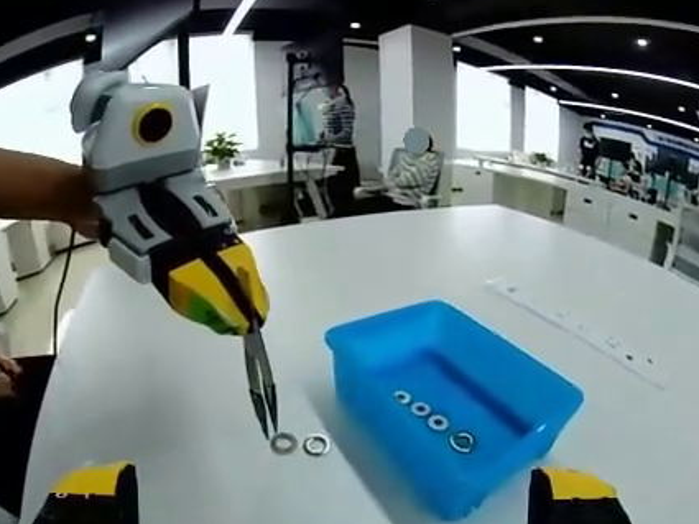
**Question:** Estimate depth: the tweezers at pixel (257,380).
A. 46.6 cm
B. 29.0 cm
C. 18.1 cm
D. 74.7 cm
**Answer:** C

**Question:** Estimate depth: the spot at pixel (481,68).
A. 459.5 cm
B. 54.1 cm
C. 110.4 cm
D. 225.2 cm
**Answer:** A

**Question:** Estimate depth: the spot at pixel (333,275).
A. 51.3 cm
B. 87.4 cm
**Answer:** A

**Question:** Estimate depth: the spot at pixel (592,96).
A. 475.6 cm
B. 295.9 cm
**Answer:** A

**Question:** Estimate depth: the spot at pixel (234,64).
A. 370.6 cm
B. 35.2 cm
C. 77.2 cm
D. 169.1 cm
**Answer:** A

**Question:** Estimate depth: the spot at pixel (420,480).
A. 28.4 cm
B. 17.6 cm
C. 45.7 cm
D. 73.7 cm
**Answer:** B

